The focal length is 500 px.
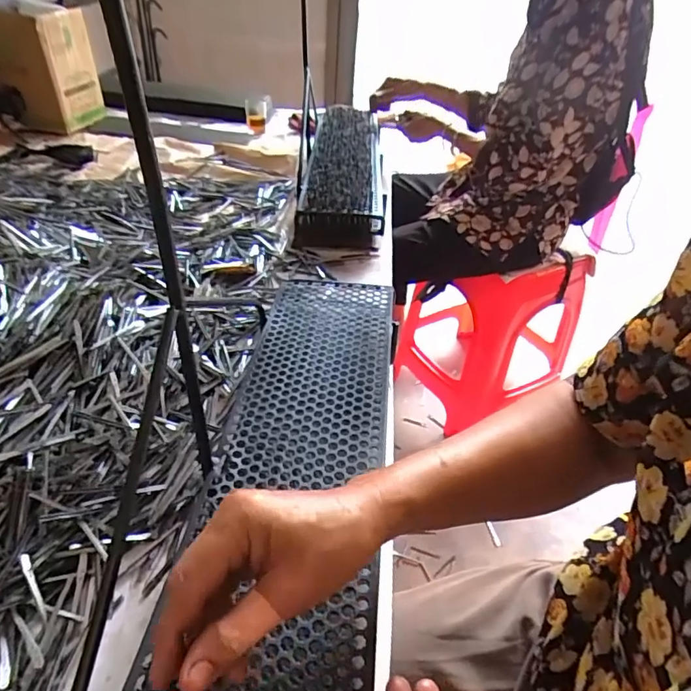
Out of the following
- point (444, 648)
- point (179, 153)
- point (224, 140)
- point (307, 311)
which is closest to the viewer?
point (444, 648)

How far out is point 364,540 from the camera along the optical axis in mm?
268

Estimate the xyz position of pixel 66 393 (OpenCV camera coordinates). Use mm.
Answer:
(-271, 47, 490)

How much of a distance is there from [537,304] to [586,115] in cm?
41.8

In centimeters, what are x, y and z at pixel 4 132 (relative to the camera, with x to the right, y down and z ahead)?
(-79.0, -49.5, 117.1)

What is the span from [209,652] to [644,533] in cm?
22.9

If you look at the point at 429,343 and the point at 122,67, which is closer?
the point at 122,67

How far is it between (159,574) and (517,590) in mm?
301

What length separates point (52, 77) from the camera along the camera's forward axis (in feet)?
3.845

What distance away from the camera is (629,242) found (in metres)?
1.071

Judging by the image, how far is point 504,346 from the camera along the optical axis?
4.123ft

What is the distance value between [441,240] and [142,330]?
0.729 metres

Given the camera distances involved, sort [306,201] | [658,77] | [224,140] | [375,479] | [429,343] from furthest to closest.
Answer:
[429,343]
[224,140]
[658,77]
[306,201]
[375,479]

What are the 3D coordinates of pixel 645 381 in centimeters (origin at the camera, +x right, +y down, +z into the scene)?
(18.3, 2.2, 30.8)

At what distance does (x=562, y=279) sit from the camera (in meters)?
1.167

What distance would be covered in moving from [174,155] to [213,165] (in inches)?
3.78

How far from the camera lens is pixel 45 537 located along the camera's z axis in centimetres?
40.5

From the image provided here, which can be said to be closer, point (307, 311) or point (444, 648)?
point (444, 648)

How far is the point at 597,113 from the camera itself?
92.9 centimetres

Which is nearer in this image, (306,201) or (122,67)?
(122,67)

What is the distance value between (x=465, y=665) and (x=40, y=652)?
310 millimetres

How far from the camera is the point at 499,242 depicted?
3.493 feet

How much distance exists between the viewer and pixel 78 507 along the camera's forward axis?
41.9cm
